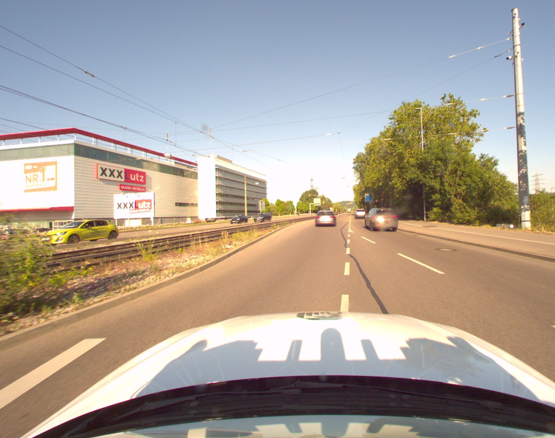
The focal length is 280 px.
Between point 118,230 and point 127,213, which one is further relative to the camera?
point 127,213

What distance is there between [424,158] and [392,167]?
7.17 meters

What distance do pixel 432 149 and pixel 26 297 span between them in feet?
91.6

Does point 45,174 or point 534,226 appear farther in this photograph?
point 45,174

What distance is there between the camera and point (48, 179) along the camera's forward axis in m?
85.8

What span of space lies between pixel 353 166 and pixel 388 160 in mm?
30448

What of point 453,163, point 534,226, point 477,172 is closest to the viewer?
point 534,226

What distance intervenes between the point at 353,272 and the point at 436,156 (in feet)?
69.9

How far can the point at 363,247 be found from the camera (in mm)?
10643

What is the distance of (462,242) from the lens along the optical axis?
37.0 ft

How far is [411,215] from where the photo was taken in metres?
31.0

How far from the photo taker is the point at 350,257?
28.3ft

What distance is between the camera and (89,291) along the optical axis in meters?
5.63

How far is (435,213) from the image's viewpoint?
952 inches

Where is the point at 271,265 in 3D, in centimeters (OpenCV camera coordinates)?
(-10, 125, 781)

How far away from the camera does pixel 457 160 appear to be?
78.5 ft

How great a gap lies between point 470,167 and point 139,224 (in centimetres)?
4954

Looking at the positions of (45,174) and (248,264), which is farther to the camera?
(45,174)

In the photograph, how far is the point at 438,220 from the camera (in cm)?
2411

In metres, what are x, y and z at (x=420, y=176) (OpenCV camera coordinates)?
(13.85, -4.04, 25.06)

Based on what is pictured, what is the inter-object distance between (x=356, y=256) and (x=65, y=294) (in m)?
7.01

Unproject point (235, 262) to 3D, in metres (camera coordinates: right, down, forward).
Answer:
(-1.15, 1.25, 8.39)

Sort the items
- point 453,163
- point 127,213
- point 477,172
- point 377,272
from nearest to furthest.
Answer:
point 377,272 → point 477,172 → point 453,163 → point 127,213
